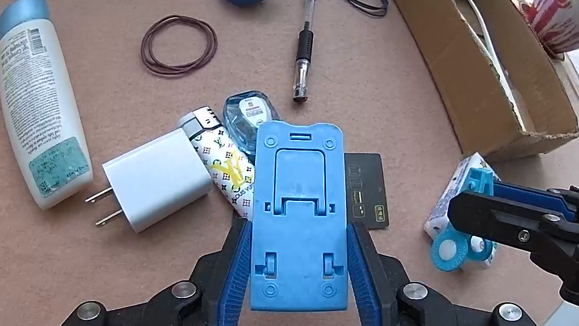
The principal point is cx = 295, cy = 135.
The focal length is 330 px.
- xyz of the white charger relative to the camera, in millimetres, axes x right, y down, z forward.
= (-67, 21, 144)
